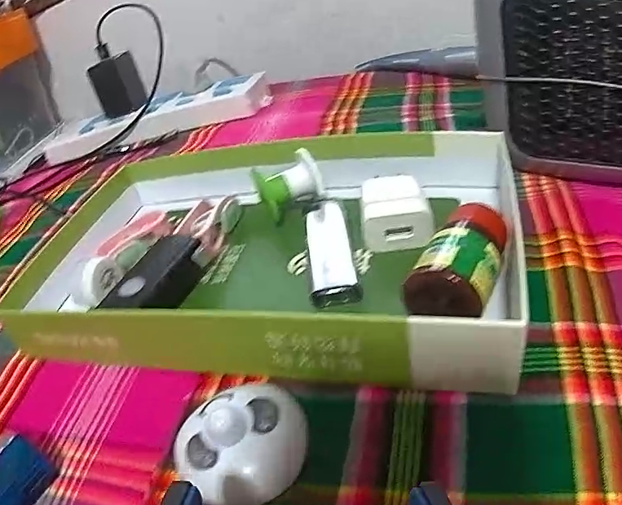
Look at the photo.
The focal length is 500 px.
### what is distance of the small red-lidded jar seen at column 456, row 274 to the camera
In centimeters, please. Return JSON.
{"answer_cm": 17.0}

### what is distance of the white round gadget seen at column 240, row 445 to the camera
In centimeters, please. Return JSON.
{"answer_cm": 14.3}

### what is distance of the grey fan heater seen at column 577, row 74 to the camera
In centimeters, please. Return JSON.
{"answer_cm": 22.7}

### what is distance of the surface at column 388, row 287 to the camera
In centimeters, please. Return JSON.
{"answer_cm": 21.6}

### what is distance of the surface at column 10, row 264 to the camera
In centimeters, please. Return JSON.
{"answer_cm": 33.5}

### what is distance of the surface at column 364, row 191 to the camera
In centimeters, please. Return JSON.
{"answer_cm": 24.9}

